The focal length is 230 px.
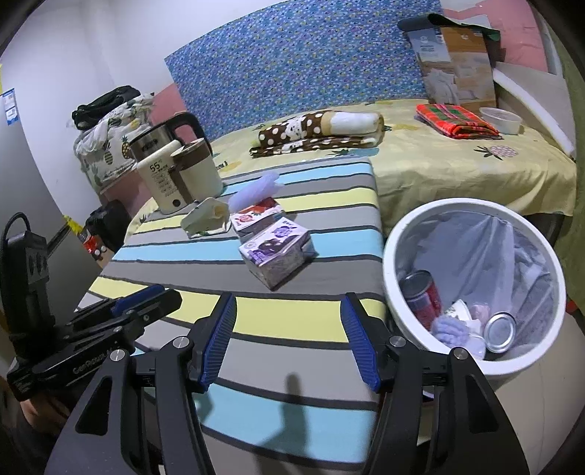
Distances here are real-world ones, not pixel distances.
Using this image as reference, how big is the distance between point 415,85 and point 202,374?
5.374 feet

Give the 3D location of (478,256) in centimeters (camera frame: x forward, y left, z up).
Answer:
(25.5, -27.8, -2.6)

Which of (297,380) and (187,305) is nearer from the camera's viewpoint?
(297,380)

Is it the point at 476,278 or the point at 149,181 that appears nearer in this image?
the point at 476,278

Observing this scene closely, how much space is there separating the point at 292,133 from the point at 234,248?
0.619 m

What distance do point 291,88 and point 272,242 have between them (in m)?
1.377

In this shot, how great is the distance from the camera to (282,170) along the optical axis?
49.9 cm

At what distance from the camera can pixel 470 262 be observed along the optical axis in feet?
0.865

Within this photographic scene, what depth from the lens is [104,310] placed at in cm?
15.0

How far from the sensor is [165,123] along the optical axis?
0.437 meters

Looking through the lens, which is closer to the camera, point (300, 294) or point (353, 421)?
point (353, 421)

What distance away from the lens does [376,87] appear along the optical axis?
1.133m

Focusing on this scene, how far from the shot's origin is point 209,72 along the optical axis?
1189mm

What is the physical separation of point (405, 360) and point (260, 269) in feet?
0.587

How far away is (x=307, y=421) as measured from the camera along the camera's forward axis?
0.130 metres

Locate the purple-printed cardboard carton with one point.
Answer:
(276,253)

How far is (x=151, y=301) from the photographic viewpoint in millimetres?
149

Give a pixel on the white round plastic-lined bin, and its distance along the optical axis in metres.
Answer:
[394, 288], 0.194 metres

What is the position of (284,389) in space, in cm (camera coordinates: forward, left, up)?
(15.6, 0.6, -12.4)
